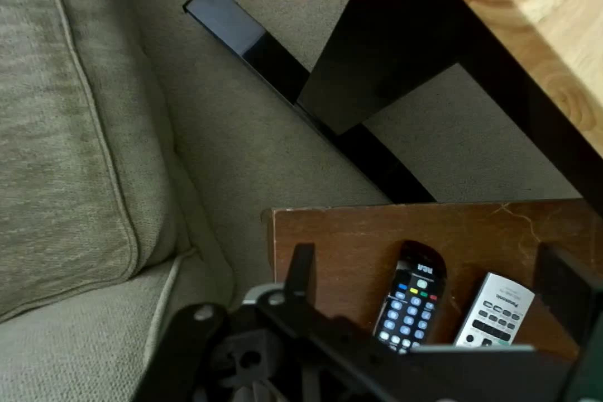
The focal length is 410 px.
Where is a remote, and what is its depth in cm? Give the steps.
Position in the image: (408, 309)
Endpoints: (389, 291), (436, 306)
Size in pixels = sqrt((436 - 389)^2 + (306 - 291)^2) = 49 px
Physical size ≈ 4.3 cm
Depth = focal length * physical size / size in pixels = 410 * 4.3 / 49 = 36.0 cm
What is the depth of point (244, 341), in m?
0.110
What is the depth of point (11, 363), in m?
0.321
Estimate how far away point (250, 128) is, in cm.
91.7
